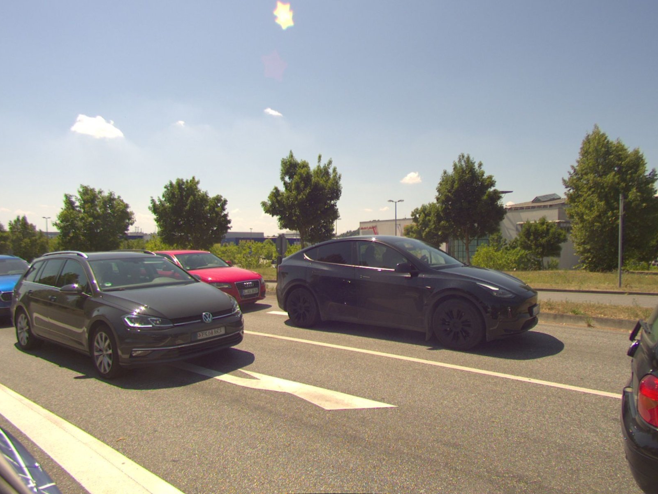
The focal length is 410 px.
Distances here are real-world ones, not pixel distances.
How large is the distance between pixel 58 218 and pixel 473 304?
46.2m

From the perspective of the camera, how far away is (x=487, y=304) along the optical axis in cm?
552

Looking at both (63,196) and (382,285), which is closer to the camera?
(382,285)

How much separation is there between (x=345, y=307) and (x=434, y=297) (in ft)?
5.16

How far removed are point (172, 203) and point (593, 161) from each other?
1299 inches

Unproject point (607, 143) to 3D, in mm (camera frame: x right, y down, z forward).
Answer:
(16247, -5852, 23522)

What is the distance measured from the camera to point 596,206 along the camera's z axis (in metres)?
22.0

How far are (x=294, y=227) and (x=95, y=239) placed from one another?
2416 cm

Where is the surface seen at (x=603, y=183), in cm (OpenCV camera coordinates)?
(1532, -343, 2248)

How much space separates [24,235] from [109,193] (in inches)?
1001

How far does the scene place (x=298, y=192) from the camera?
28.4 meters

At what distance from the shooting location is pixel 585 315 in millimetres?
7183

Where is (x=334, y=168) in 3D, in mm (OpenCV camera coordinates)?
(410, -5632, 30314)

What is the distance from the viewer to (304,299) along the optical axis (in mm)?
7413

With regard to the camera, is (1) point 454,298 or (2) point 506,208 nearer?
(1) point 454,298

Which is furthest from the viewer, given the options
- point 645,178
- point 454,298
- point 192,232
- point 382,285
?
point 192,232

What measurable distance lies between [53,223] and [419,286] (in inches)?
1760

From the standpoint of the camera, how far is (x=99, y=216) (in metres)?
41.0

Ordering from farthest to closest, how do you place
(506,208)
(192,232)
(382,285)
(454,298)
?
(192,232), (506,208), (382,285), (454,298)

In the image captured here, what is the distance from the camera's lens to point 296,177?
28872mm

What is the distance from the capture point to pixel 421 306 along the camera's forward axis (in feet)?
19.5

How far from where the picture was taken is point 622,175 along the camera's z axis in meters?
22.6

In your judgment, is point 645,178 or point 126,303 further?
point 645,178
